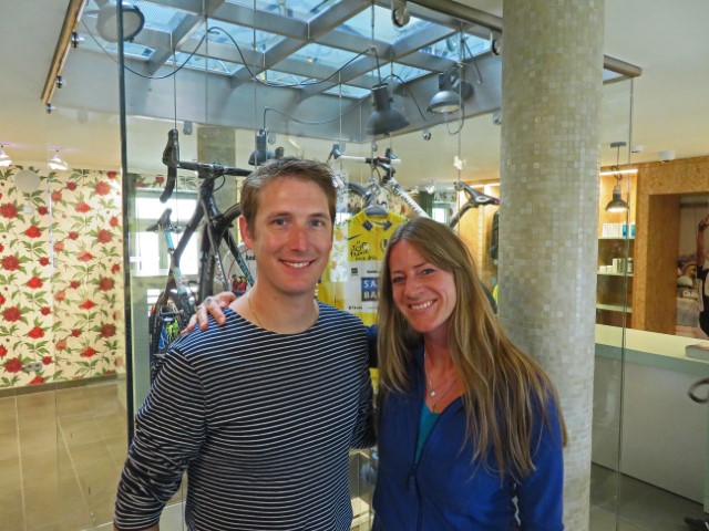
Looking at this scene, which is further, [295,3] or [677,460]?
[677,460]

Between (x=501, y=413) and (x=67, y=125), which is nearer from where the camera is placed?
(x=501, y=413)

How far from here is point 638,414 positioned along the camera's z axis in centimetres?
343

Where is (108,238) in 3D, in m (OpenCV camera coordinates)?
(-1.08, -0.12, 2.15)

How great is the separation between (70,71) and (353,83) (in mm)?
1265

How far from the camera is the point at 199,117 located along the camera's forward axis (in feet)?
5.86

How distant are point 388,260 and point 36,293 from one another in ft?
18.6

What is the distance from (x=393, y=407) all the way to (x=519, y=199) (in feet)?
2.30

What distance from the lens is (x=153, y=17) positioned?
5.29 ft

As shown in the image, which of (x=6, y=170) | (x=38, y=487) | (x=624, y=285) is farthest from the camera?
(x=6, y=170)

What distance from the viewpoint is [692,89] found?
9.62 feet

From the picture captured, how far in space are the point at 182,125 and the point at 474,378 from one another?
1323 millimetres

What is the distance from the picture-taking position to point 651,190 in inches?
233

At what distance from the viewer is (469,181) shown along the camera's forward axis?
2469 millimetres

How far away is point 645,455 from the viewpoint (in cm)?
338

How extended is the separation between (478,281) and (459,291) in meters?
0.06

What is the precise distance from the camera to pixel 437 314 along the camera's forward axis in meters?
1.11

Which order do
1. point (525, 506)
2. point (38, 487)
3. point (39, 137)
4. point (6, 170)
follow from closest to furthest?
point (525, 506)
point (38, 487)
point (39, 137)
point (6, 170)

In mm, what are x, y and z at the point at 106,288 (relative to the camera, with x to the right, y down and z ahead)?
(-1018, 93, 2020)

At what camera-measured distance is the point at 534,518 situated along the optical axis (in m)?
0.99

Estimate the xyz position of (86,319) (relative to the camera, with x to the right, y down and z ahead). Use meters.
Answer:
(-1.32, 0.26, 2.42)

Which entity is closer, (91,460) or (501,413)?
(501,413)

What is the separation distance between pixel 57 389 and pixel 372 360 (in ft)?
9.00
